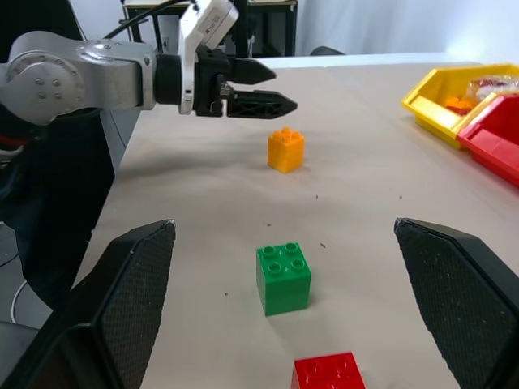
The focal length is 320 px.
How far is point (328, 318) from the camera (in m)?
0.216
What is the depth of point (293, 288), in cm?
20.6
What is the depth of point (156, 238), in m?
0.084
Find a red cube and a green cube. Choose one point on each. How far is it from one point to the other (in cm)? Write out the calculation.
Red cube: pixel (328, 374), depth: about 15.4 cm
Green cube: pixel (282, 277), depth: about 20.2 cm
Gap across the image: about 3.9 cm
Depth gap = 20.2 - 15.4 = 4.8 cm
Straight-line distance = sqrt(gap across the image^2 + depth gap^2) = sqrt(3.9^2 + 4.8^2) = 6.2 cm
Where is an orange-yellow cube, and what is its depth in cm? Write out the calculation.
Position in the image: (285, 150)
Edges: (285, 127), (285, 173)
Size in the image = 173 - 127 = 46 px
Actual size: about 5.0 cm
Distance from the camera = focal length * actual size / size in the image = 320 * 5.0 / 46 = 34.8 cm
